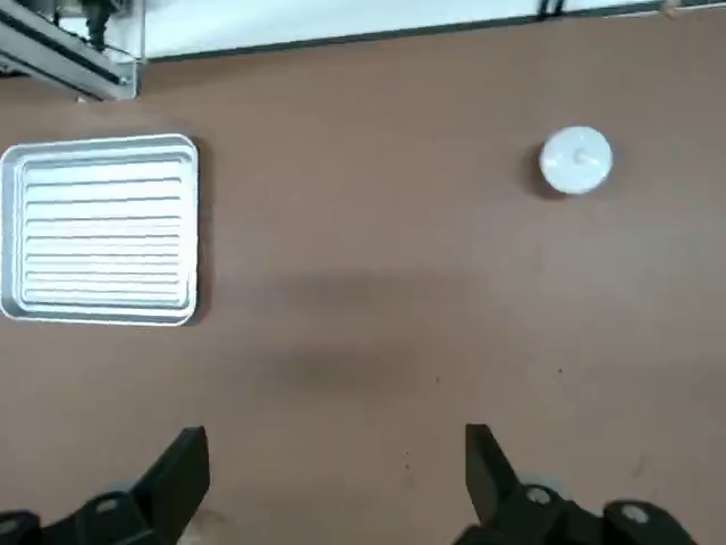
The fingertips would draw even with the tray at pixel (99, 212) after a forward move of 335 millimetres.
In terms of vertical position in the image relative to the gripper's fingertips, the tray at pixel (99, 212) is further up.
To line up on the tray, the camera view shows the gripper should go up.
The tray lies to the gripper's left.
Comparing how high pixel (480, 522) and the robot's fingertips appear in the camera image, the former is lower.
